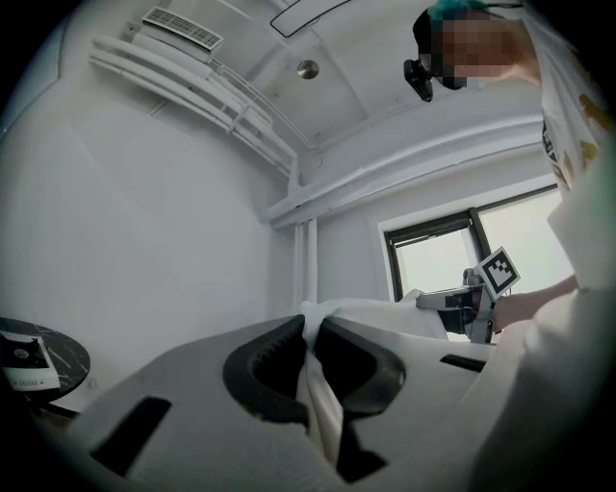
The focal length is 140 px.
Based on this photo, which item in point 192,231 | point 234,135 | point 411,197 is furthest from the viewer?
point 234,135

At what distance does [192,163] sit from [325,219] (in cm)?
157.7

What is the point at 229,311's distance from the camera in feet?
3.824

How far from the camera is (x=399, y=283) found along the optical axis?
1.283m

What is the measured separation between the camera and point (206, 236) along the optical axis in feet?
3.800

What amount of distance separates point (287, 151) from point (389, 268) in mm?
1744

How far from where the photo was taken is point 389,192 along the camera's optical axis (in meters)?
1.284

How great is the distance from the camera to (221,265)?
1221mm

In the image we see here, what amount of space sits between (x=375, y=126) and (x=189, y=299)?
108.88 inches

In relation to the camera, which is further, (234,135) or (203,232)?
(234,135)

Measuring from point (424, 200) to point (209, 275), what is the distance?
2.039 meters

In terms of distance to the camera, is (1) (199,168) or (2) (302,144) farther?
(2) (302,144)

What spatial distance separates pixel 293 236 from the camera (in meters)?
2.096

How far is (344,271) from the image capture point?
54.77 inches

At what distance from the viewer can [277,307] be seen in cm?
159.3

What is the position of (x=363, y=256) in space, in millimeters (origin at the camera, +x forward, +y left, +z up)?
(1320, -524, -111)

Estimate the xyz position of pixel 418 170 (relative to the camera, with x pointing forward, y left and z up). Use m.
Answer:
(0.903, -0.862, 0.579)

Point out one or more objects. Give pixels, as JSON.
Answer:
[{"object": "cloth", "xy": [318, 384]}]
